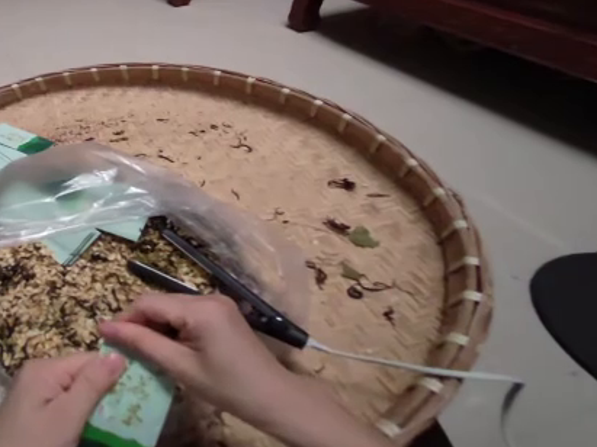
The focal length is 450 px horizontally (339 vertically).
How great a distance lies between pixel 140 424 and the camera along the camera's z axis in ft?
1.10

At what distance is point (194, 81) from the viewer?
0.73 metres

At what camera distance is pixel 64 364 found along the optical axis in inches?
12.42

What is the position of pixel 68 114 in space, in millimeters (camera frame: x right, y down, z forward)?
(-336, -209, 675)

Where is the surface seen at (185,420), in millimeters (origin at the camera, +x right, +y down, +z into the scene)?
(-93, 203, 436)

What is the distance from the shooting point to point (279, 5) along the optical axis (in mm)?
2021

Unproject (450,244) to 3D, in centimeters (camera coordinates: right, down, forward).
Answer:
(13.5, 1.8, 61.4)

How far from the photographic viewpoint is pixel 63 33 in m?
1.54

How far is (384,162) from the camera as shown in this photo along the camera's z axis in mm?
689

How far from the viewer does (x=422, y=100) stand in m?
1.80

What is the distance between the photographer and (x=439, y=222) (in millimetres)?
633

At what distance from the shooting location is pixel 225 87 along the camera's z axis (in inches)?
28.99
